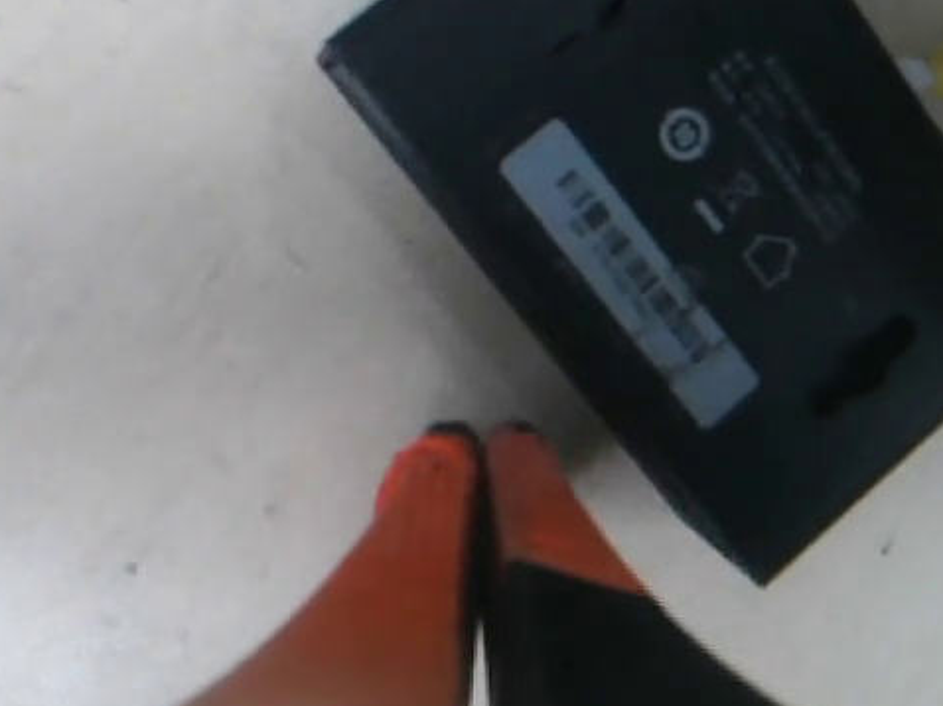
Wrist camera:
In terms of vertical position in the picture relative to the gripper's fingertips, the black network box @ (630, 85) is further up.
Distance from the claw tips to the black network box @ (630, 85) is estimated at 5.3 centimetres.
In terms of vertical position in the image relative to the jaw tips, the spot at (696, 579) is further down.
